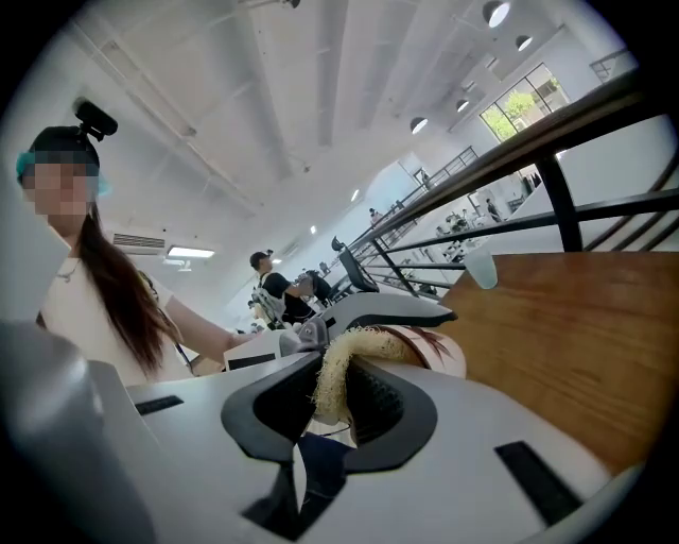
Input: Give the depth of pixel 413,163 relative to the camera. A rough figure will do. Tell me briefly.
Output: The camera is separated from pixel 413,163 by 4.09 meters.
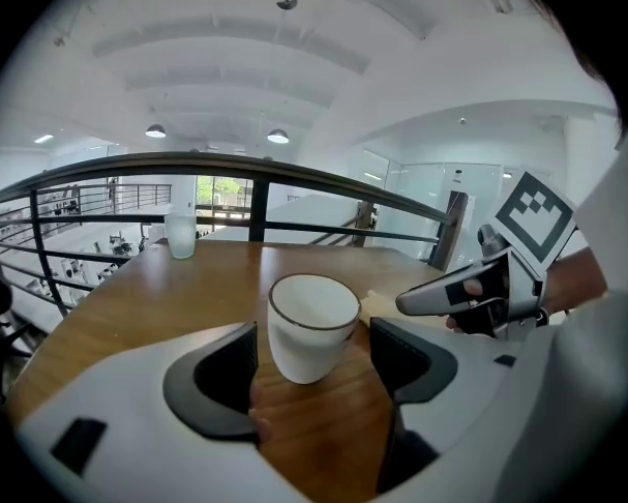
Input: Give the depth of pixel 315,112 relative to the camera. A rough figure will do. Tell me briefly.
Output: The camera is separated from pixel 315,112 by 3.29 meters.
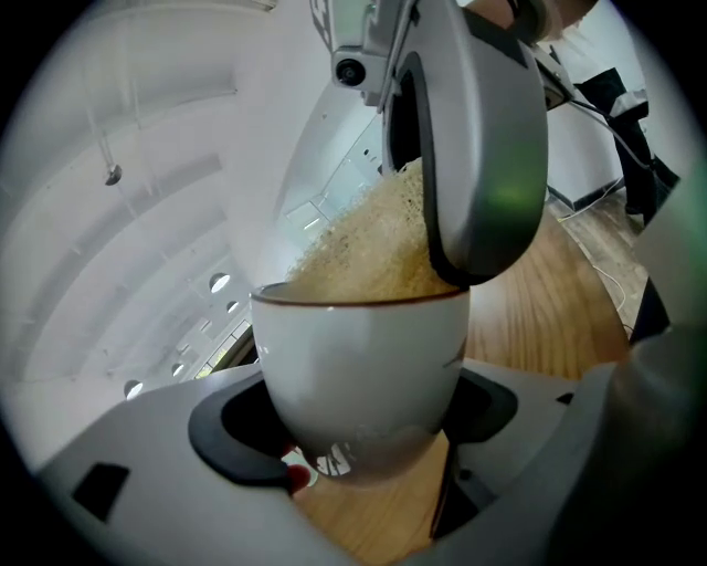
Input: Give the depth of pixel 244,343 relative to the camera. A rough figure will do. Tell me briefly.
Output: The camera is separated from pixel 244,343 by 0.44 meters.
